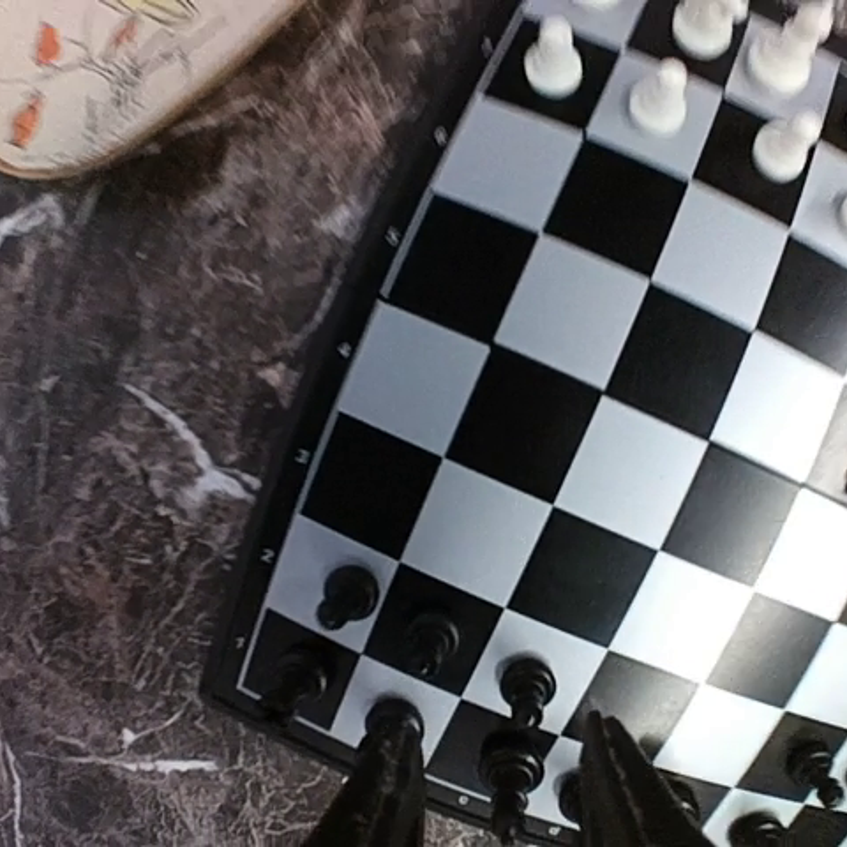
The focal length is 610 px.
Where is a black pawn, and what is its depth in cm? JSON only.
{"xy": [350, 600], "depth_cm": 15.6}
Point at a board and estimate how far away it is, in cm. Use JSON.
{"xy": [607, 353], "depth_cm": 15.5}
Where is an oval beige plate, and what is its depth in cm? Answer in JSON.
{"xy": [59, 83], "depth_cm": 16.5}
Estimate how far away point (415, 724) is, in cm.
16.4
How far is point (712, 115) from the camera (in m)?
0.149
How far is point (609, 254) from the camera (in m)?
0.153
